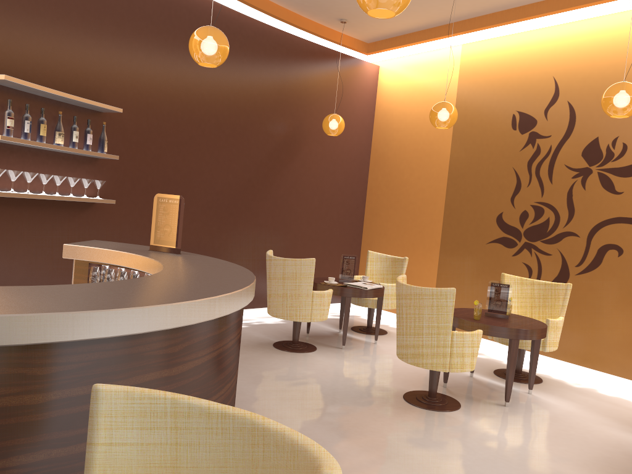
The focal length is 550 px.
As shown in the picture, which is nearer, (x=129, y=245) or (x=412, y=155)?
(x=129, y=245)

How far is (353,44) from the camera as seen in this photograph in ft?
25.8

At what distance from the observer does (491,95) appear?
690 centimetres

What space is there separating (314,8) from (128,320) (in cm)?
588

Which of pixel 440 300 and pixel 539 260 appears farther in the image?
pixel 539 260

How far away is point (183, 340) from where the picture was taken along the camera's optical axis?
2.25 m

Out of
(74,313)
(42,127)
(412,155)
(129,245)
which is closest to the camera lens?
(74,313)

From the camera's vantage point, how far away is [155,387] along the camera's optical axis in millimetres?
2144

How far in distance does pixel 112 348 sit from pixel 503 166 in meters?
5.79

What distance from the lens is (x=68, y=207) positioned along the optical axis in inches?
199

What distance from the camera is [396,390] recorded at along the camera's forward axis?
15.7ft

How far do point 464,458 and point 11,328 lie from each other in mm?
2895

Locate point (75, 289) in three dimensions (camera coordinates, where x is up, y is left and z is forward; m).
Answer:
(-0.21, 0.96, 2.19)

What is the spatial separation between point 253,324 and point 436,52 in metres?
4.47

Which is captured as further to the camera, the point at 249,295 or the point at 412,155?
the point at 412,155

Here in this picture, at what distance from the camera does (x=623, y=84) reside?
4.37 meters

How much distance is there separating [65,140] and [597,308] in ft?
18.3

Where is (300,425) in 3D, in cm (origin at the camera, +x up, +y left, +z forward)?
(-132, 11, 382)

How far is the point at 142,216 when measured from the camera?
587 centimetres

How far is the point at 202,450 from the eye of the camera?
4.60 ft

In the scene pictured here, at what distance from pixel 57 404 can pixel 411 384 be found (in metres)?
3.70

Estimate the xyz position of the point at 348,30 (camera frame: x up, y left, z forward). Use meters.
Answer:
(2.85, -0.45, 7.55)

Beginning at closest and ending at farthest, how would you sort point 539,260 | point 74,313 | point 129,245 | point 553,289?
point 74,313 < point 129,245 < point 553,289 < point 539,260
